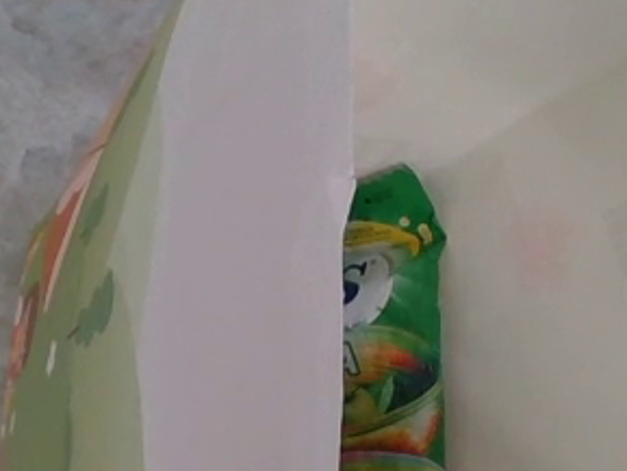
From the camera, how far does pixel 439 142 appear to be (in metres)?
0.288

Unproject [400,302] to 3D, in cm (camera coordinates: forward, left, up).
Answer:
(28.8, -2.9, -2.3)

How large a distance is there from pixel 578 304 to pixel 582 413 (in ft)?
0.104

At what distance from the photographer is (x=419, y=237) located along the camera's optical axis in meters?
0.295

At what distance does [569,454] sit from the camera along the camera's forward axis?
24.4cm

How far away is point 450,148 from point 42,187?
0.171 m

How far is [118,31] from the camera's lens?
0.397 meters

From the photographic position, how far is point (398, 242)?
295mm

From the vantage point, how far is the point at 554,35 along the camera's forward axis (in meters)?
0.259

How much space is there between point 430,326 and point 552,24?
10.1 centimetres

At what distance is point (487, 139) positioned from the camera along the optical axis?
28.8cm

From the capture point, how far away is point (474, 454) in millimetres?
273

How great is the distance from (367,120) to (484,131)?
41 mm

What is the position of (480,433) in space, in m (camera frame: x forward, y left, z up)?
(0.272, -0.054, -0.064)

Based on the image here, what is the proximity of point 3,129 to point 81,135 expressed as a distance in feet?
0.108

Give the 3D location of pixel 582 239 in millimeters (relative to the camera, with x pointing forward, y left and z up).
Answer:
(256, -79, -2)

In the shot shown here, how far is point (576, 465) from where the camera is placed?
24.1 centimetres

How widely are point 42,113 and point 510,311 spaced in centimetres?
21.6
